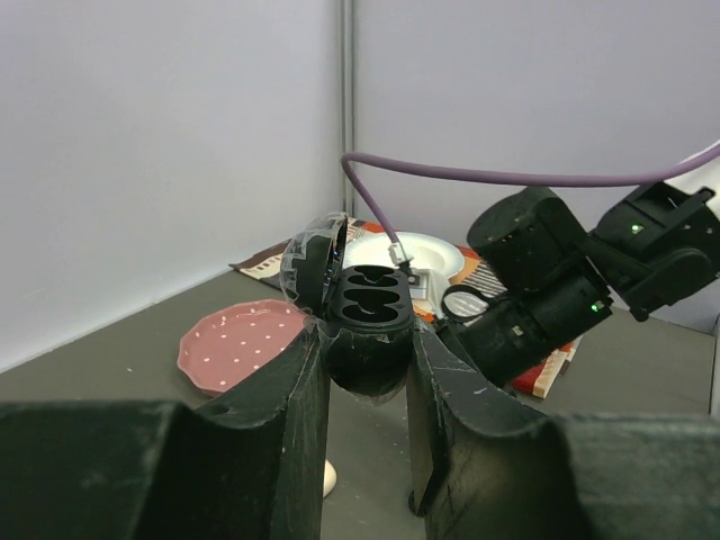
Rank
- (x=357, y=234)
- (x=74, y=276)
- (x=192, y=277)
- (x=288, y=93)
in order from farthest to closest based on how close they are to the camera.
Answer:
(x=357, y=234)
(x=288, y=93)
(x=192, y=277)
(x=74, y=276)

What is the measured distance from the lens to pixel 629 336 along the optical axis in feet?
2.033

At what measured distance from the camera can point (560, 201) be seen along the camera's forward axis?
0.974 feet

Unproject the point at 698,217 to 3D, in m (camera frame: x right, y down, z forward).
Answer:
(0.214, -0.034, 0.280)

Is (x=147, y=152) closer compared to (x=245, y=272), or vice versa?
(x=147, y=152)

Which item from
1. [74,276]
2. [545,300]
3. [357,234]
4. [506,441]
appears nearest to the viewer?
[506,441]

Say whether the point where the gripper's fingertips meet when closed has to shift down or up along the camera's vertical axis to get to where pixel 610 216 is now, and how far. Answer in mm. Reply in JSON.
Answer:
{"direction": "up", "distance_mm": 61}

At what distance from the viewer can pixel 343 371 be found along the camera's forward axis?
11.5 centimetres

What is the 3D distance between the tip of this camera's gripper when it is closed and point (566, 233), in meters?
0.210

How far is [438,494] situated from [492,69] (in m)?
0.793

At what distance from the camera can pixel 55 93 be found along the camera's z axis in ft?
1.719

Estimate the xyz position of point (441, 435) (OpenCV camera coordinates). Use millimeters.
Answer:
(12, 25, 67)

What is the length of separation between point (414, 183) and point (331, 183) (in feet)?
0.626

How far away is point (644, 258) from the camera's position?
0.295 m

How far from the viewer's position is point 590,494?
3.0 cm

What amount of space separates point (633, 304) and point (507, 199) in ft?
0.373

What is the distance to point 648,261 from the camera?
295 mm

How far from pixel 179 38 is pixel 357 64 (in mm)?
380

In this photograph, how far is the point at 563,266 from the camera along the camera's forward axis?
31.0cm

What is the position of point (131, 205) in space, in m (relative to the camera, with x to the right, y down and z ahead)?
(-0.342, -0.095, 0.636)

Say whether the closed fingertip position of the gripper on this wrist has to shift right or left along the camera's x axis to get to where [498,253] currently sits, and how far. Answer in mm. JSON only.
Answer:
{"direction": "right", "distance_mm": 93}

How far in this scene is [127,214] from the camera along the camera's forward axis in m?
0.637

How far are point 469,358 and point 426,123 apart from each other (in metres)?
0.620

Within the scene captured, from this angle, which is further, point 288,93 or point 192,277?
point 288,93

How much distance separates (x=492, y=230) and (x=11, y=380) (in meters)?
0.584

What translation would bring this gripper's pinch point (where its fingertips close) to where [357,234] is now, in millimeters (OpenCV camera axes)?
(-19, -94, 767)

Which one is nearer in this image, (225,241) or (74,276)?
(74,276)
